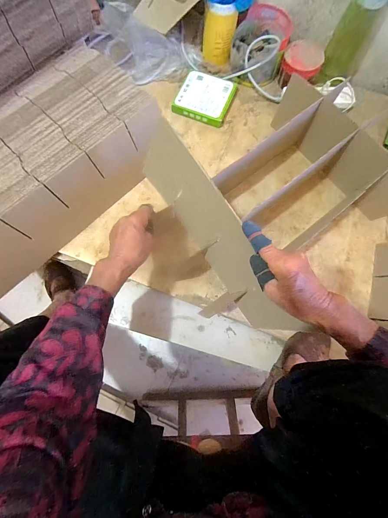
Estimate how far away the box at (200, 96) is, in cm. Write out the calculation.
Edge pixels: (180, 89), (230, 106)
Actual span ≈ 15.0 cm
Apparent span = sqrt((230 - 180)^2 + (106 - 89)^2) = 53 px
Focal length ≈ 250 px
Distance from the camera = focal length * actual span / apparent span = 250 * 15.0 / 53 = 70.8 cm
